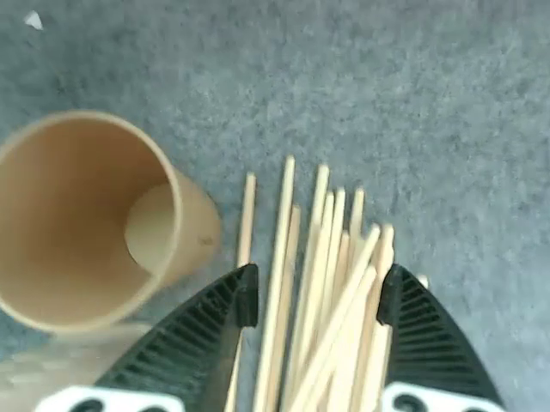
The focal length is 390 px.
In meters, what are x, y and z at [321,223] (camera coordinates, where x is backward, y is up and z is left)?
(-0.210, -0.009, -0.020)

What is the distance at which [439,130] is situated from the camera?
0.692ft

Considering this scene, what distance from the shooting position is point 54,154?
5.77 inches

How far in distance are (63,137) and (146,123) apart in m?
0.09

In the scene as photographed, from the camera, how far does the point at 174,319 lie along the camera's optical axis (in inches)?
3.88

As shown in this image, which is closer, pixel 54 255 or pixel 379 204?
pixel 54 255

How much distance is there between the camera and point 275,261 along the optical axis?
0.21 m

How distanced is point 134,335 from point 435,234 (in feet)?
0.56

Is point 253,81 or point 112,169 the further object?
point 253,81

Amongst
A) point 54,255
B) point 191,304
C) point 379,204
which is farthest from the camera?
point 379,204

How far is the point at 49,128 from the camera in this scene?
135 millimetres

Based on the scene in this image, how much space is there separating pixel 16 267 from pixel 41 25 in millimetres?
180

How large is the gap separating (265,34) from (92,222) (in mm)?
142

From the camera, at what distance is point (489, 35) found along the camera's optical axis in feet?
0.70

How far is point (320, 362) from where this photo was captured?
0.661ft

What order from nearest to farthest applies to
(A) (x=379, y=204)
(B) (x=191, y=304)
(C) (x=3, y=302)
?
(B) (x=191, y=304), (C) (x=3, y=302), (A) (x=379, y=204)

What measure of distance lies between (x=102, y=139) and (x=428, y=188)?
159mm

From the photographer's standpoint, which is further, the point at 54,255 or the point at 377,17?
the point at 377,17

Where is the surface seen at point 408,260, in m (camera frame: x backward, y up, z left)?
(-0.205, -0.029, -0.065)

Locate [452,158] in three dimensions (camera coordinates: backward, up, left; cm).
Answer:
(-20.8, 2.6, -8.9)

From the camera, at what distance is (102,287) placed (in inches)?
6.75

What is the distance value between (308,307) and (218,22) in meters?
0.17

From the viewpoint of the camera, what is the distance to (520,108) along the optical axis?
20.7 centimetres
